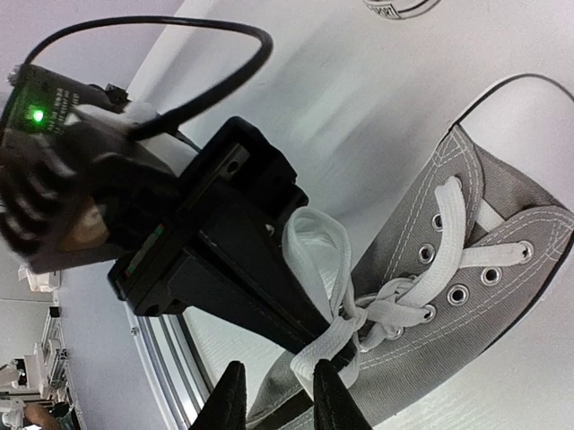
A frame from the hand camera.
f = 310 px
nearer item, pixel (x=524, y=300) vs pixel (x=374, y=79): pixel (x=524, y=300)
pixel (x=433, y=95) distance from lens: 168mm
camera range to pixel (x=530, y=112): 97mm
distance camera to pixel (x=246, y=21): 305mm
